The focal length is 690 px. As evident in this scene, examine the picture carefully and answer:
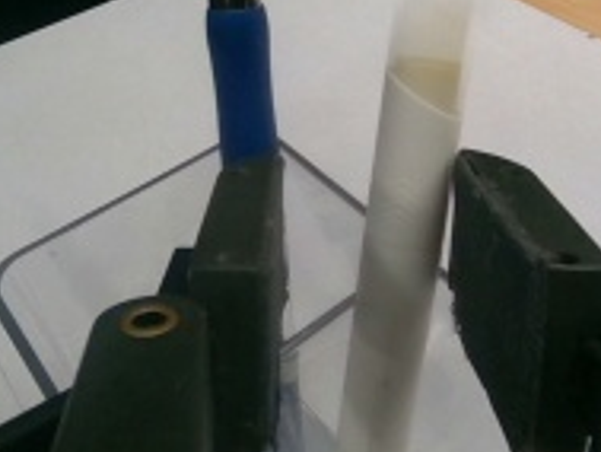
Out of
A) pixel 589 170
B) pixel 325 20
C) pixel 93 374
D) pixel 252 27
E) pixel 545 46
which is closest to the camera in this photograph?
pixel 93 374

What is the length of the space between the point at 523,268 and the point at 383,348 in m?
0.03

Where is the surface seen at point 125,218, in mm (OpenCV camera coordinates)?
(-33, -2, 132)

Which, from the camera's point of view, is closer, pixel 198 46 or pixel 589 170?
pixel 589 170

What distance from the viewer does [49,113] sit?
0.31 m

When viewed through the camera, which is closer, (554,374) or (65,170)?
(554,374)

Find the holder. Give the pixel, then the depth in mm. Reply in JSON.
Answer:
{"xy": [96, 253], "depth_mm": 132}

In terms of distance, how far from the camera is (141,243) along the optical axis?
0.14 metres

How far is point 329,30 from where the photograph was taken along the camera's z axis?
34.7 cm

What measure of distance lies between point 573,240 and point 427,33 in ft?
0.91

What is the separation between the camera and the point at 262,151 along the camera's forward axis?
13.2 centimetres

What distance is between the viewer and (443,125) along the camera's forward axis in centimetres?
8.7

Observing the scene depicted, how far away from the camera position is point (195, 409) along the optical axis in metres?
0.06

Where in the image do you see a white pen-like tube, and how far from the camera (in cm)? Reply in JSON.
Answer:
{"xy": [414, 173], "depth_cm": 8.9}

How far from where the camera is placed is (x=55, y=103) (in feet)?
1.04

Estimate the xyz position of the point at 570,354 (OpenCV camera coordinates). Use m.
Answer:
(0.028, 0.013, 0.074)

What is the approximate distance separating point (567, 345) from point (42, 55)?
1.086 feet

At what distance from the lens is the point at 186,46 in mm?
345
